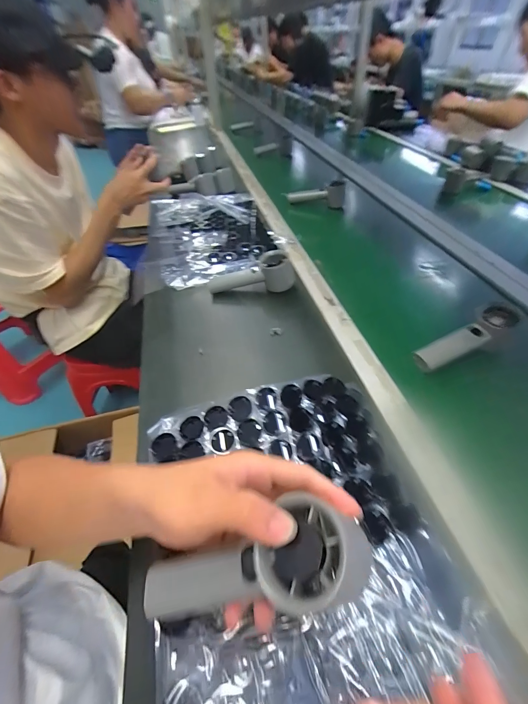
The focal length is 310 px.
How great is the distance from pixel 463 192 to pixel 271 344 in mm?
888

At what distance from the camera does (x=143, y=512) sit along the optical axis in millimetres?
221

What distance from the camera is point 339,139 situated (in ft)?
6.602

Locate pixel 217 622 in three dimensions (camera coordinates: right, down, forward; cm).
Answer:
(-3.9, 22.7, 26.1)

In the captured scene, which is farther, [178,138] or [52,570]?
[178,138]

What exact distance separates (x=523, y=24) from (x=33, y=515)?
8.160 ft

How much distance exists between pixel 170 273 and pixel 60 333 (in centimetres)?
41.1

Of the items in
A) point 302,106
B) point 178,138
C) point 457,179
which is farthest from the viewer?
point 302,106

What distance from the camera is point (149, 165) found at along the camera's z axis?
74.3cm

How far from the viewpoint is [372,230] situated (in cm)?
86.5

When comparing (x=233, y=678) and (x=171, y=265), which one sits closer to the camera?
(x=233, y=678)

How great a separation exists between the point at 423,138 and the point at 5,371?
2.298 metres

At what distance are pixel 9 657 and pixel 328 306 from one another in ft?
1.789

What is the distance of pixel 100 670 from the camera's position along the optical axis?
1.073 feet

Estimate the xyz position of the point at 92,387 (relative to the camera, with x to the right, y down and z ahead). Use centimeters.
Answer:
(-53.8, 11.1, 98.0)

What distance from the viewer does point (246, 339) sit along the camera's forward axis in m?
0.506

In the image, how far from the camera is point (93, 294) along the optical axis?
0.829 metres

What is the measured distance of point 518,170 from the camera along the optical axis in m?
0.994

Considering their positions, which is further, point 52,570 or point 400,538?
point 52,570

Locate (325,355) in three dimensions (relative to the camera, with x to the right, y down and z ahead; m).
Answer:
(0.099, 0.006, 0.498)

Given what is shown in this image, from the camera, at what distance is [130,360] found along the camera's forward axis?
2.950 feet

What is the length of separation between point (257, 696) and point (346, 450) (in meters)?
0.210

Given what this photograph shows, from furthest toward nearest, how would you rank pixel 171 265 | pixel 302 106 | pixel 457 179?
pixel 302 106, pixel 457 179, pixel 171 265
